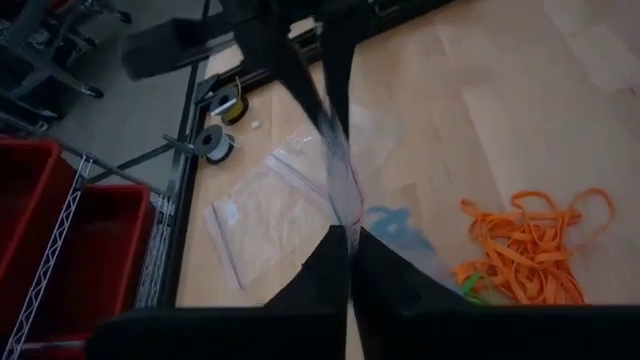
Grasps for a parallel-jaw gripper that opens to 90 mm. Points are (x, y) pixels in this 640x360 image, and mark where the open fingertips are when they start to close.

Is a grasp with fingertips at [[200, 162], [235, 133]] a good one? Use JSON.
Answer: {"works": true}

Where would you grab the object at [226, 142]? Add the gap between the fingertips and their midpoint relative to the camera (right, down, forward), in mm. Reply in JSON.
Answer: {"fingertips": [[203, 165], [232, 129]], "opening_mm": 87, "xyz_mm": [-195, -67, 608]}

